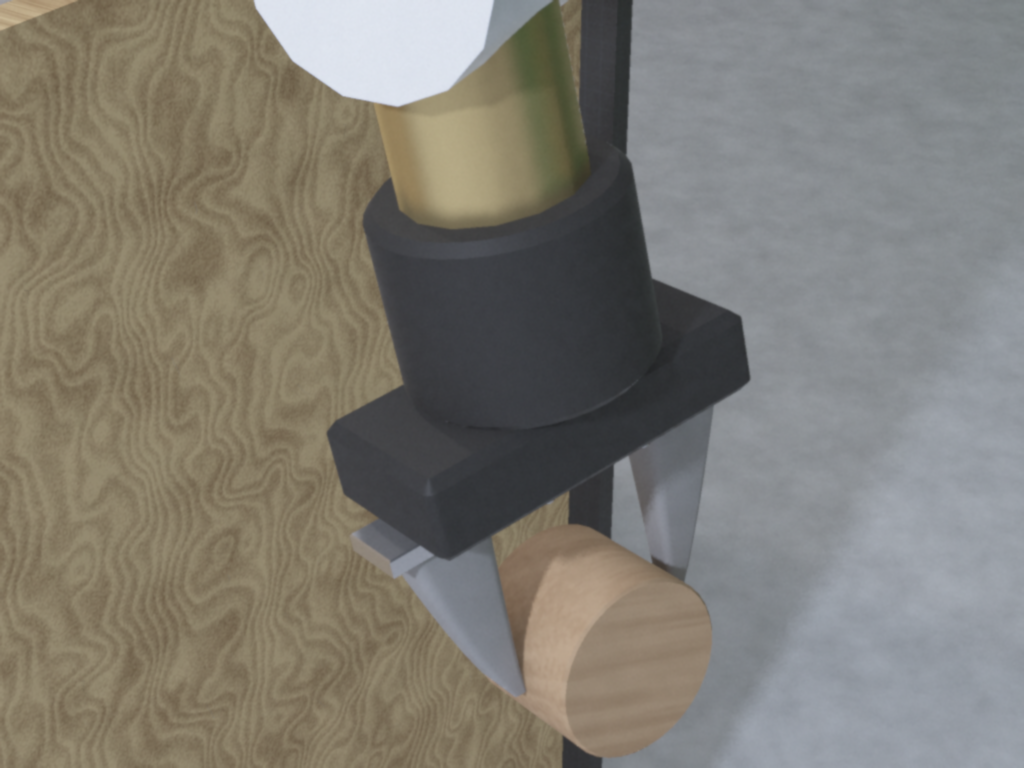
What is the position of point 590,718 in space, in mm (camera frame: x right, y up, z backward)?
(23, -96, -549)

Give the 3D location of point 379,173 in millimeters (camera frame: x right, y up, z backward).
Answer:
(-64, 101, -918)

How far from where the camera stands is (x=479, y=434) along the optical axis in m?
0.50

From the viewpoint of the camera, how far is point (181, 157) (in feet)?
2.61

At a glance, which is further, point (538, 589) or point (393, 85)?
point (538, 589)

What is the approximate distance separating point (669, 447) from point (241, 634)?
1.434ft

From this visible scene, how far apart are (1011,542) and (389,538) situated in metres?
1.62

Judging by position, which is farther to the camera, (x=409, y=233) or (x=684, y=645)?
(x=684, y=645)

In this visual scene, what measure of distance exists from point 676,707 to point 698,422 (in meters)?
0.09

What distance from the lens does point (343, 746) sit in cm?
105.5

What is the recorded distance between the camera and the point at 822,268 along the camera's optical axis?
2555 mm

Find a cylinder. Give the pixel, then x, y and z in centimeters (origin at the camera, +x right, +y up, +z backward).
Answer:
(603, 639), at (2.6, -7.2, -54.2)

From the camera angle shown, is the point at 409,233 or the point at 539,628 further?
the point at 539,628

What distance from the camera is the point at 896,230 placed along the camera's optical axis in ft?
8.70

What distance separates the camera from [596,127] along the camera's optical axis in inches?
52.29

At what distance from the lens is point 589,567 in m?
0.56

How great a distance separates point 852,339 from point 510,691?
1.90m

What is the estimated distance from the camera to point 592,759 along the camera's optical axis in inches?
63.99
